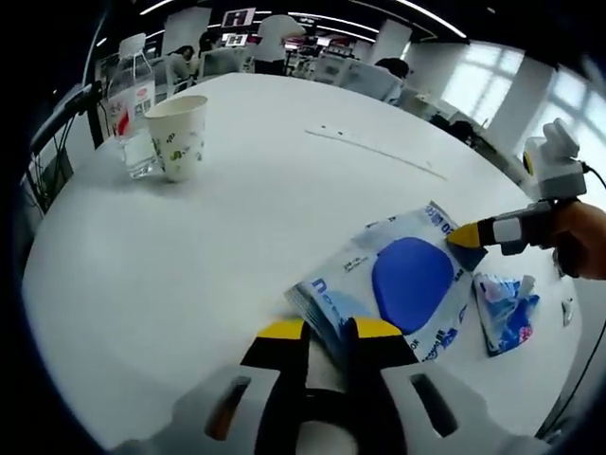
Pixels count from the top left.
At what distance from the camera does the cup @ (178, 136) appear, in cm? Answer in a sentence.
From the lens, the cup @ (178, 136) is about 13.2 cm away.

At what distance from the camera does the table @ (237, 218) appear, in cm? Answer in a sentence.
From the lens, the table @ (237, 218) is about 16.5 cm away.

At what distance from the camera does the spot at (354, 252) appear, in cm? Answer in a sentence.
From the lens, the spot at (354, 252) is about 16.7 cm away.

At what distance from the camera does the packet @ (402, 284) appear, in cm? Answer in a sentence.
From the lens, the packet @ (402, 284) is about 15.2 cm away.

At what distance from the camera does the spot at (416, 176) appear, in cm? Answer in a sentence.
From the lens, the spot at (416, 176) is about 30.5 cm away.

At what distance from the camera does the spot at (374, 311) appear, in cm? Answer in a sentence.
From the lens, the spot at (374, 311) is about 13.9 cm away.

